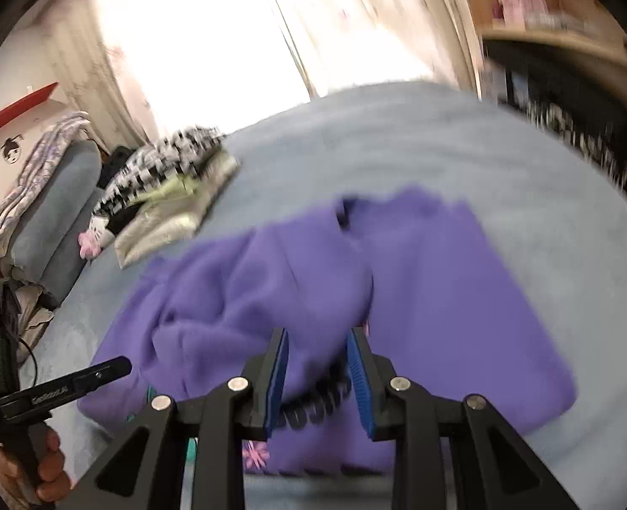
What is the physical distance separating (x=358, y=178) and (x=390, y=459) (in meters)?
0.392

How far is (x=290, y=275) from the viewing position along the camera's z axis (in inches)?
8.44

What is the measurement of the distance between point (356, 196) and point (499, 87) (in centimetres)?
113.1

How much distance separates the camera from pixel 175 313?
224 mm

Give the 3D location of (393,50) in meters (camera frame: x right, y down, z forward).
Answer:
(0.376, -0.993, 0.909)

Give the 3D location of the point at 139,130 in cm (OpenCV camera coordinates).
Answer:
(-105.4, -76.9, 117.4)

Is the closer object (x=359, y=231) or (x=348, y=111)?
(x=359, y=231)

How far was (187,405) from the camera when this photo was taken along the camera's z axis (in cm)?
6.6

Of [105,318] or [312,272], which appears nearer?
[312,272]

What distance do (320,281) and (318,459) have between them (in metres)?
0.133

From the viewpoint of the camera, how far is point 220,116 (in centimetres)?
123.3

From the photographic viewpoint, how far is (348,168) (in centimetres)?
44.7

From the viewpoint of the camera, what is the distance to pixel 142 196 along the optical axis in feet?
1.485

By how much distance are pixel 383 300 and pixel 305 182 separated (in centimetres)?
32.4

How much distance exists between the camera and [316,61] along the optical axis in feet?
3.367

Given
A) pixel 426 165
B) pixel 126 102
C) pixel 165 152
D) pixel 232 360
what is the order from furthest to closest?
pixel 126 102 > pixel 165 152 > pixel 426 165 > pixel 232 360

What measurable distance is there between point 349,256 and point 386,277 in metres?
0.037

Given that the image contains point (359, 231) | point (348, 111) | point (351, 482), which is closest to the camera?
point (351, 482)

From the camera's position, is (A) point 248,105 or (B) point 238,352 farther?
(A) point 248,105

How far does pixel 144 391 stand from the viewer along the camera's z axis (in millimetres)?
200

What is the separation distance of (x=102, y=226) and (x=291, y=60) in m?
1.127

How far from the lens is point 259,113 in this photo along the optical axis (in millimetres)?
1241

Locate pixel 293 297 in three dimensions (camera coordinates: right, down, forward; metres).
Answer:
(-0.015, 0.033, 0.196)
